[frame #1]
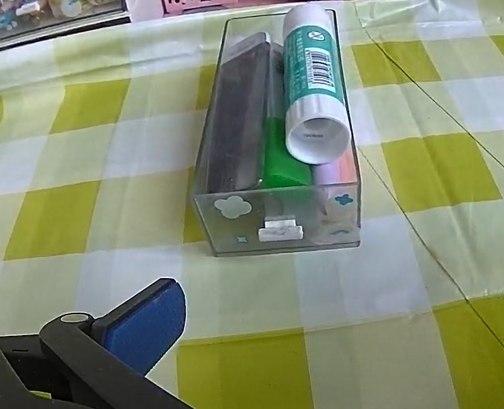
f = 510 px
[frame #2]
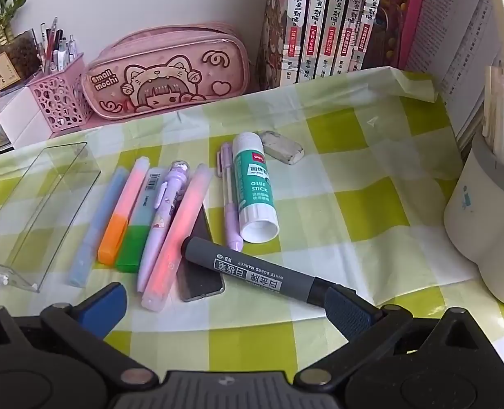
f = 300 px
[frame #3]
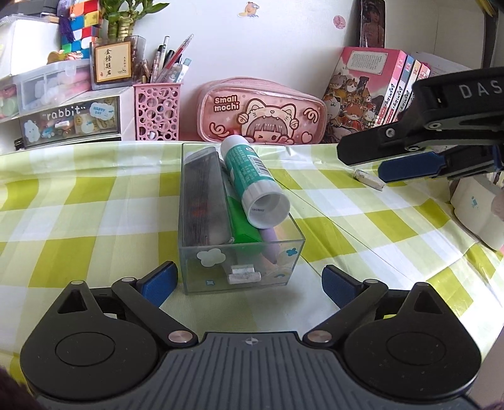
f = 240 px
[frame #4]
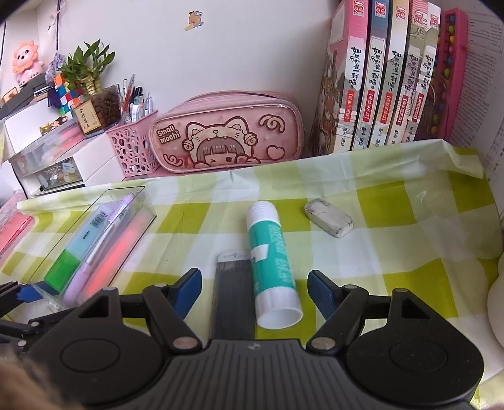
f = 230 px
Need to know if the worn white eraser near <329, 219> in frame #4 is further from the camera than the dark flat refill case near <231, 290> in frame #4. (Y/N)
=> Y
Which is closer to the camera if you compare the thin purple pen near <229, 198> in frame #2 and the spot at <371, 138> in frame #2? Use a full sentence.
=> The closer one is the thin purple pen near <229, 198> in frame #2.
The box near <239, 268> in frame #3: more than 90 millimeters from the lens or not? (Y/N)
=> Y
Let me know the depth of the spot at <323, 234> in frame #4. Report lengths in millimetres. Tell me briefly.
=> It's 210 millimeters away.
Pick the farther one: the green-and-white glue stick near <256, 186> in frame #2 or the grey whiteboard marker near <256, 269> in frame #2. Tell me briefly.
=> The green-and-white glue stick is farther.
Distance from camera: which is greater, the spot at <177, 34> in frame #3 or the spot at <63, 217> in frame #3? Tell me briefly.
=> That would be the spot at <177, 34> in frame #3.
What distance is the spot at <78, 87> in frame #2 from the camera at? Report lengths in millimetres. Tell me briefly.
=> Maybe 383 millimeters.
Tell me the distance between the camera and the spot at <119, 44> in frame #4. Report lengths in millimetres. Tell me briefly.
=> 284 millimeters from the camera.
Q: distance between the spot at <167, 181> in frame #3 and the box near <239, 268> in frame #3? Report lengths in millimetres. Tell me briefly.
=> Straight line: 162 millimeters.
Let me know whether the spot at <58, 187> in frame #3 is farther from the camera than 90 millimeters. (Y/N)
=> Y
